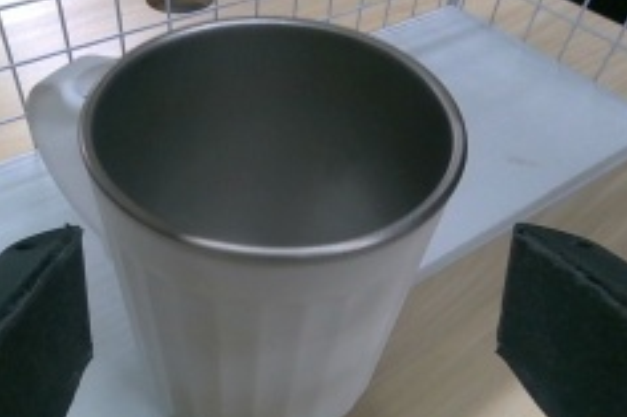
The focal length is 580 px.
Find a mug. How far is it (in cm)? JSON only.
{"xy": [253, 150], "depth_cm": 18.0}
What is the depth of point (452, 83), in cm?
32.6
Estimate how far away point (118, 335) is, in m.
0.21
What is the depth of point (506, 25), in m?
0.40
